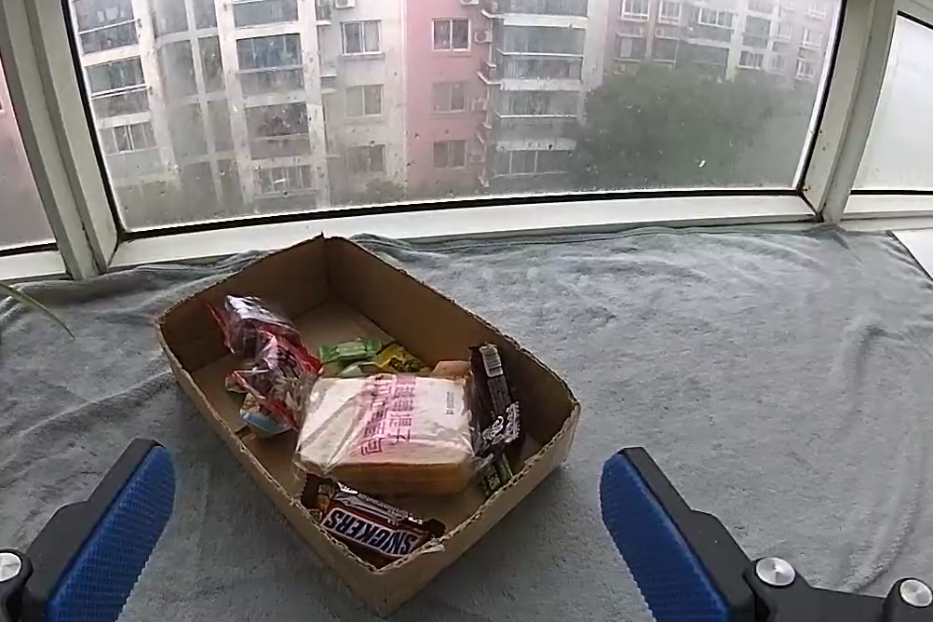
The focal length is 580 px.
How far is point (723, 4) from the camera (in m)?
0.46
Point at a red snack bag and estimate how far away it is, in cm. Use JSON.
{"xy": [269, 357], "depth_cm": 36.8}
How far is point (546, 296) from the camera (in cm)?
49.2
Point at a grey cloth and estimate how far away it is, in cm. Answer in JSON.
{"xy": [707, 375], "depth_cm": 40.4}
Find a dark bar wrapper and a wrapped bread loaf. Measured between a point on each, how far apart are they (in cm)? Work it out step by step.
Dark bar wrapper: pixel (497, 403), depth: about 34.3 cm
Wrapped bread loaf: pixel (381, 436), depth: about 32.1 cm
Gap across the image: about 7.2 cm
Depth gap = 34.3 - 32.1 = 2.2 cm
Total distance = sqrt(gap across the image^2 + depth gap^2) = sqrt(7.2^2 + 2.2^2) = 7.5 cm
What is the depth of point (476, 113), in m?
0.52
